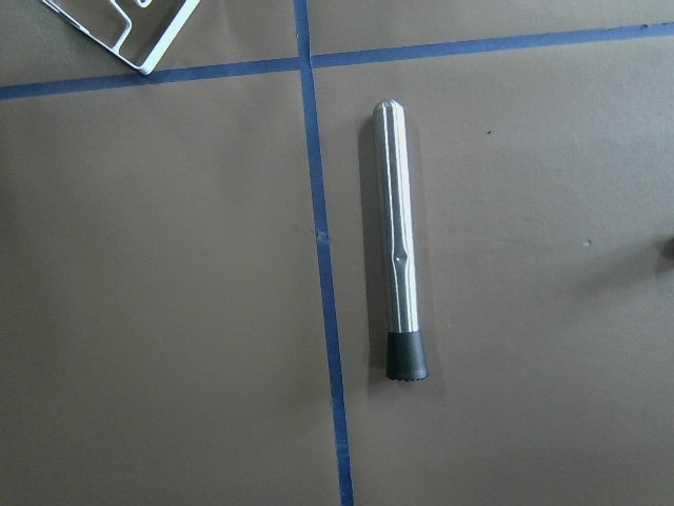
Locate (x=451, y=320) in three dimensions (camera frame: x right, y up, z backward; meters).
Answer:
(0.089, -0.051, -0.382)

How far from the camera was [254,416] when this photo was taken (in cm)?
38.2

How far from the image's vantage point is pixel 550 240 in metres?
0.380

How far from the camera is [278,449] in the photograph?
1.254 ft

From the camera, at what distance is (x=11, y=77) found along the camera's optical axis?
0.375m

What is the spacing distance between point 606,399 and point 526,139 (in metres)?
0.212

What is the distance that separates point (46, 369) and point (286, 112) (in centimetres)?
27.3

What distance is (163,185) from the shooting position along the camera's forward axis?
1.239 ft

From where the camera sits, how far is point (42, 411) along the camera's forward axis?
1.246 feet

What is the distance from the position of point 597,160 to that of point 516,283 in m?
0.113

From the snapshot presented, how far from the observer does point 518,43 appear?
377 mm

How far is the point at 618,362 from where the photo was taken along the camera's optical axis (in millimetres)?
383

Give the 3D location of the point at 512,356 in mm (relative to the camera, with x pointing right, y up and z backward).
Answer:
(136, -79, -382)

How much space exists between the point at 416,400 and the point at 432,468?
55 mm

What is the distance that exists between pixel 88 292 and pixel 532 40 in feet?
1.291

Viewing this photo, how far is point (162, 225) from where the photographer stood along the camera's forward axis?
378mm

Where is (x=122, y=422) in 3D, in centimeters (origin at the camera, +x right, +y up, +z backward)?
(-16.7, -12.9, -38.0)

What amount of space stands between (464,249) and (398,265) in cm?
5.8
